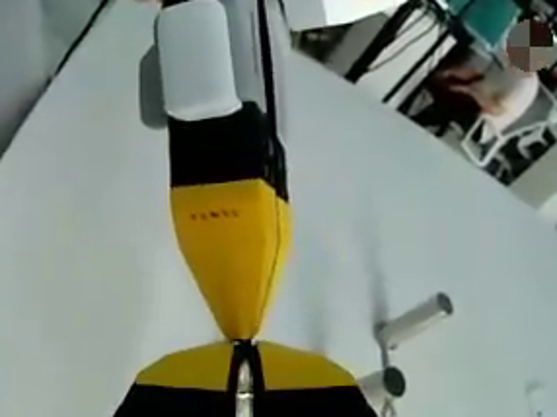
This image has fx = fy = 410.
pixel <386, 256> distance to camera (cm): 38.6
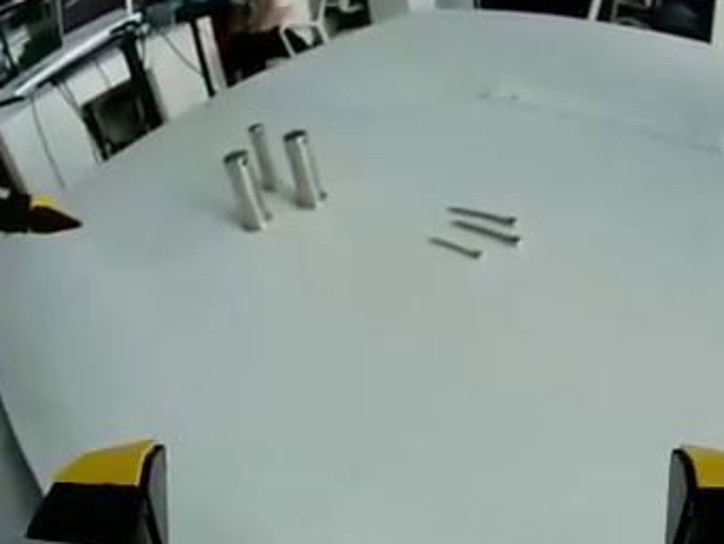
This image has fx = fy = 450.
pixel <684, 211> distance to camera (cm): 29.1
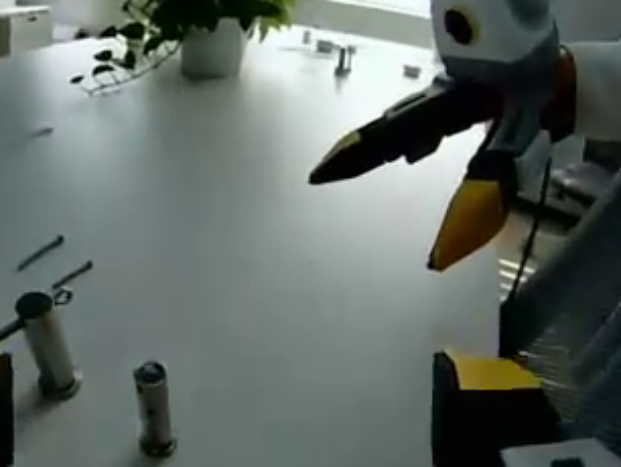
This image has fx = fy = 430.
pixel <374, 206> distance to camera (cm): 45.0
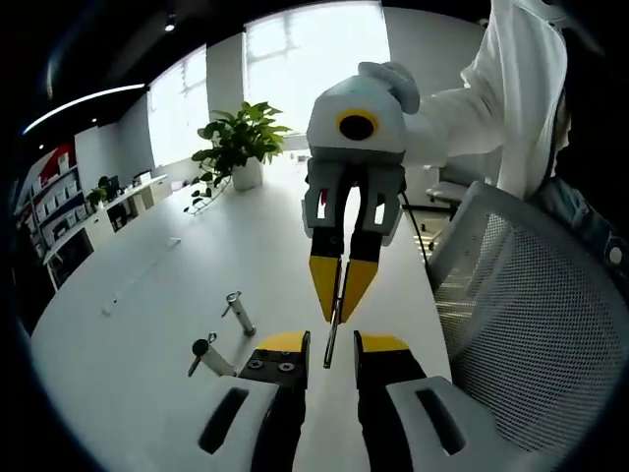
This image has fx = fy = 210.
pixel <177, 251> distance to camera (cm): 40.7
